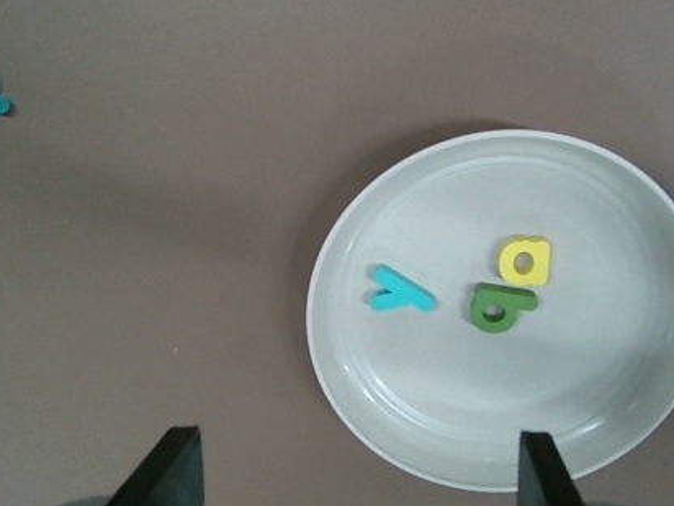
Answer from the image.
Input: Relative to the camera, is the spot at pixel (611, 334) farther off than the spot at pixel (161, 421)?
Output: Nope
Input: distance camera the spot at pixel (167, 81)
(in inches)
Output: 12.2 inches
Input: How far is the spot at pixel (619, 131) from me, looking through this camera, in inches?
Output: 11.5 inches
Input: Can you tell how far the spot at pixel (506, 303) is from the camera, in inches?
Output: 12.6 inches
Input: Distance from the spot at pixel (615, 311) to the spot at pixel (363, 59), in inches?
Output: 7.2 inches
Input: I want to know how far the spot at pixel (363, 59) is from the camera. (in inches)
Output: 11.6 inches
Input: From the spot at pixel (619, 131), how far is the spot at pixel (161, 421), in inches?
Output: 11.8 inches
